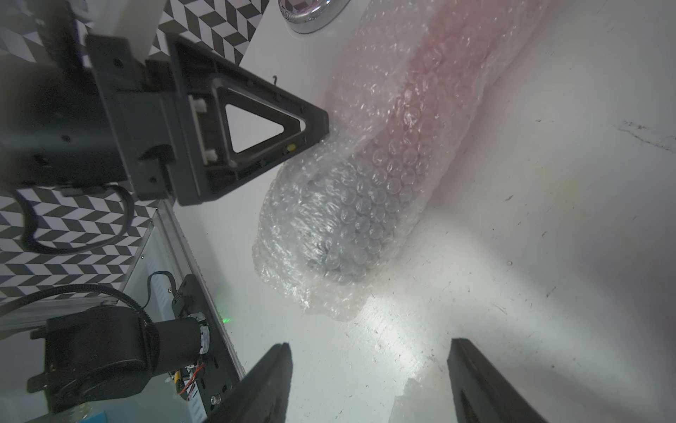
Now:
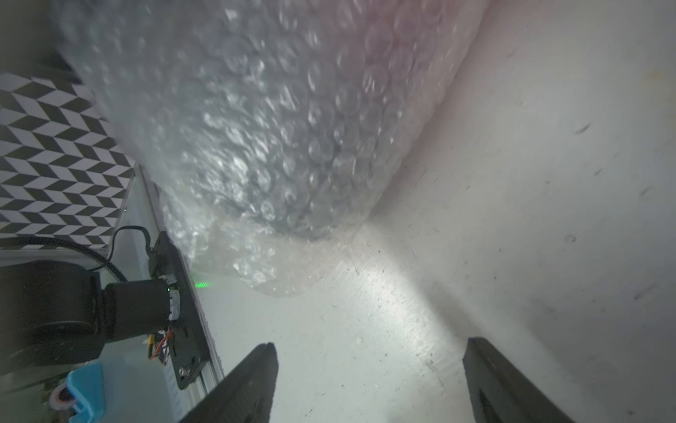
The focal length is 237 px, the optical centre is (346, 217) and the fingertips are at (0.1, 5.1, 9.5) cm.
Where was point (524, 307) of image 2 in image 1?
[488, 309]
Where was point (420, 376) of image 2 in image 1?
[426, 367]
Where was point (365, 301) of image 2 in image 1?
[381, 317]
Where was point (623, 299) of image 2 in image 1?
[540, 297]
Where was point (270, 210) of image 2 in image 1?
[331, 261]
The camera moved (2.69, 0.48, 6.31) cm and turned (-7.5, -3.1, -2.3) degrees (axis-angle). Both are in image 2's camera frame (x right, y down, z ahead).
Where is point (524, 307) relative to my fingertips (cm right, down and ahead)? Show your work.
Same point in image 1: (488, 309)
Lens distortion: small
Without the rotation = (488, 309) rotated by (7.5, 3.1, 2.3) degrees = (496, 283)
Disparity in x = 496 - 524 = -28 px
Pixels from centre = 496 - 346 = 150 px
Depth = (focal length * move right - pixels from centre * move ahead) / disparity = (237 * 2.69 - 150 * 6.31) / (-28) = (637.53 - 946.5) / (-28) = -308.97 / (-28) = 11.0 cm
Right of the camera ~ 8.2 cm
Down from the camera ~ 3.9 cm
Offset = (right, down, depth) - fingertips = (8.2, 3.9, 11.0) - (0.1, 5.1, 9.5) = (8.1, -1.2, 1.5) cm
If I closed now, would that point be between the fingertips? no
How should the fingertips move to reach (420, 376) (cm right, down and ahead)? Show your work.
Same point in image 1: (426, 367)
Lens distortion: small, but non-square pixels can throw off triangulation
Depth ~ 13.2 cm
Right of the camera ~ 4.1 cm
Down from the camera ~ 8.3 cm
Offset = (right, down, depth) - fingertips = (4.1, 8.3, 13.2) - (0.1, 5.1, 9.5) = (4.0, 3.2, 3.7) cm
If I closed now, would that point be between the fingertips? no
